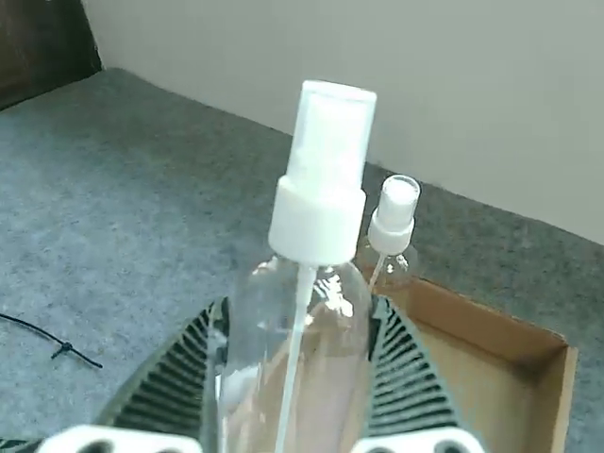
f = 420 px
Taking depth into account, what's the distance between the spot at [111, 260] and the spot at [292, 346], in mm? A rough figure will do. Leave out the unit.
=> 297
Estimate, in the real 3D scene, the distance from the spot at [155, 14] to the spot at [538, 351]. Measure in mm. A rough figure will do. Leave out the unit.
=> 534
Would the spot at [11, 148] be farther from the viewpoint than the spot at [111, 260]? (yes/no)
=> yes
What is the distance between the camera and the spot at [408, 372], in mm? A rough figure will do. Leave out the unit.
=> 97
